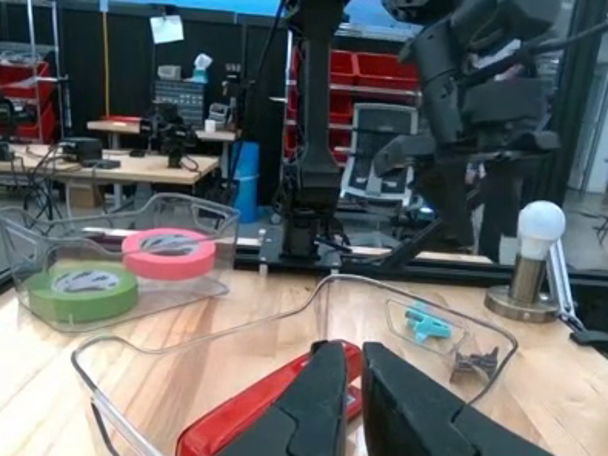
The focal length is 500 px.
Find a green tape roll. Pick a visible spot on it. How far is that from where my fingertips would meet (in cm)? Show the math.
Where the fingertips would meet: at (356, 369), depth ≈ 11.0 cm
Green tape roll: at (85, 291), depth ≈ 55.7 cm
Ahead = object depth - fingertip depth = 55.7 - 11.0 = 44.7 cm
Right of the fingertips ≈ -26.3 cm
Down from the fingertips ≈ -0.8 cm
Straight-line distance = sqrt(ahead^2 + right^2 + down^2) = sqrt(44.7^2 + (-26.3)^2 + (-0.8)^2) = 51.9 cm
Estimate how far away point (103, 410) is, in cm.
40.4
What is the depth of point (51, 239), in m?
0.524
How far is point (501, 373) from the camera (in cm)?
51.4
